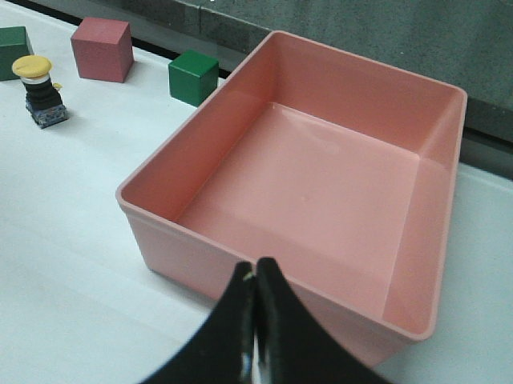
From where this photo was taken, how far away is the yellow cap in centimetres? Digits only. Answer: 43
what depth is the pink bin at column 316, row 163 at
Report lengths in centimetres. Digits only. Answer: 48
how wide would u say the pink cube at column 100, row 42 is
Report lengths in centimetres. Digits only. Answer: 8
